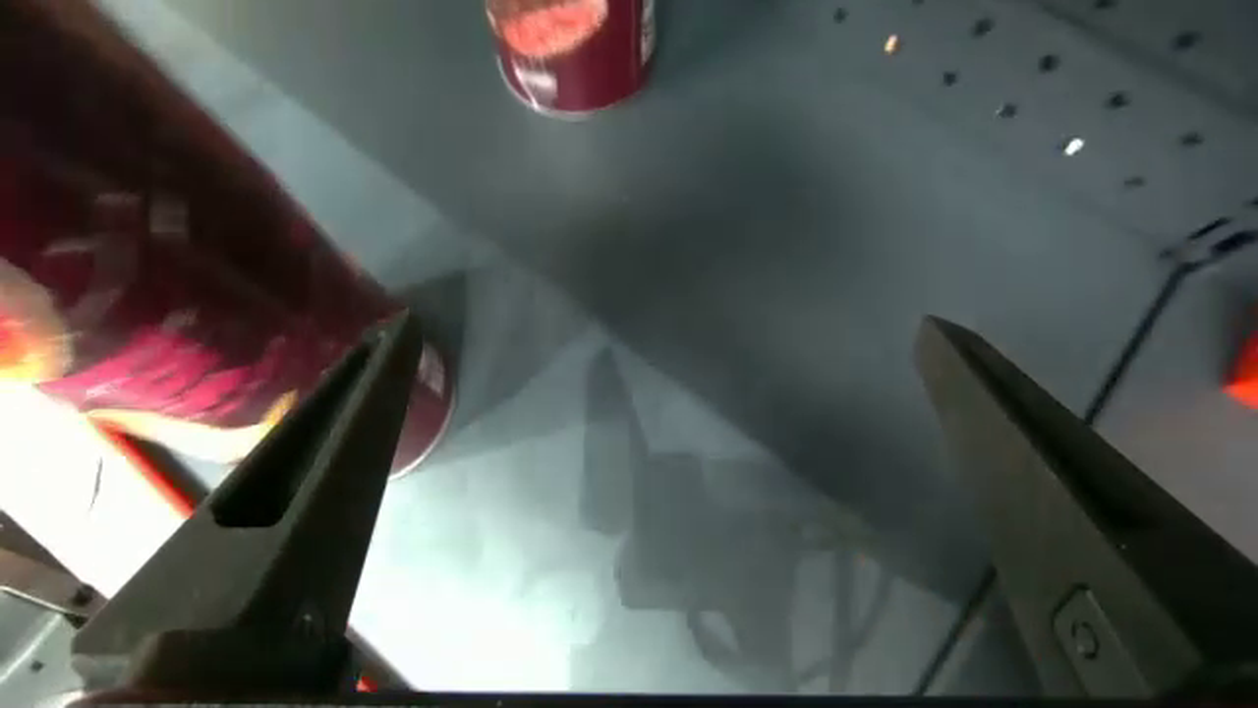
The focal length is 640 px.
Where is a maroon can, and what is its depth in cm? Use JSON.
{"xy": [574, 42], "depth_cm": 23.7}
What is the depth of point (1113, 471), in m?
0.08
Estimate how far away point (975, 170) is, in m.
0.25
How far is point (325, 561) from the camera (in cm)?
8.2
